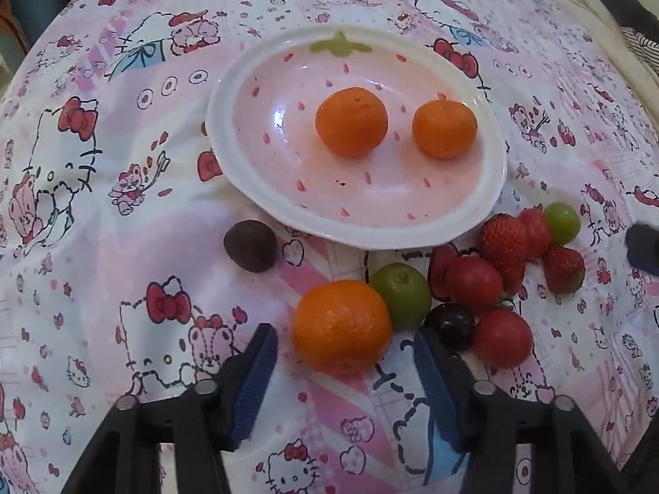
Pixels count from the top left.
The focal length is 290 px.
Order the green grape near (561,223) and the green plum near (401,294) by distance to the camera: which is closest? The green plum.
Hey, how wide's the dark plum near (250,252) (centimeters)? Round it. About 3 centimetres.
how far away is the Hello Kitty bedspread near (108,191) from the camera in this shot
Answer in centimeters. Round it. About 13 centimetres.
How far away does the pink strawberry-print plate near (249,112) sit from the point where this was shot (centimeters)? Round it. About 16 centimetres.
distance from camera to the dark plum near (250,252) (centimeters)? Round it. About 13 centimetres.
distance from the green grape near (561,223) to the pink strawberry-print plate near (249,112) (centimeters)? Round it. About 22 centimetres.
